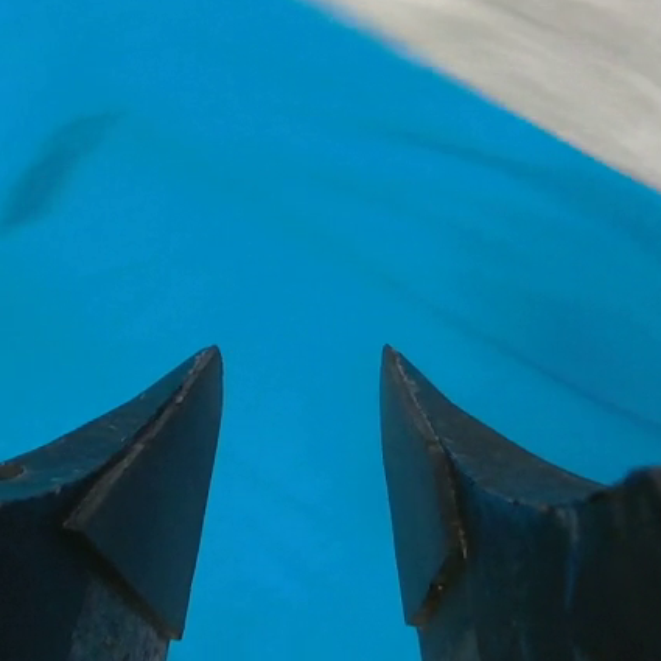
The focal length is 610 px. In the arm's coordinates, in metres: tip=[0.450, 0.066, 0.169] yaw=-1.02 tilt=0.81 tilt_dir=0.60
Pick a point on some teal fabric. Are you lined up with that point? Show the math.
Teal fabric: at (106, 157)
Spot straight below the gripper: (328, 303)
Gap right in the picture ≈ -0.111 m
Gap up in the picture ≈ 0.072 m
Picture right, in the arm's axes = (cos(yaw), sin(yaw)) = (cos(-1.02), sin(-1.02)) = (0.523, -0.852)
Picture up, in the arm's axes = (-sin(yaw), cos(yaw)) = (0.852, 0.523)
Move = gap right × picture right + gap up × picture up = -0.111 × (0.523, -0.852) + 0.072 × (0.852, 0.523) = (0.003, 0.132) m
Goal = tip + move = (0.450, 0.066) + (0.003, 0.132) = (0.453, 0.198) m
Length of the move = √(0.003² + 0.132²) = 0.132 m
Lined up (within 0.02 m)? 0.132 ≥ 0.02, so no
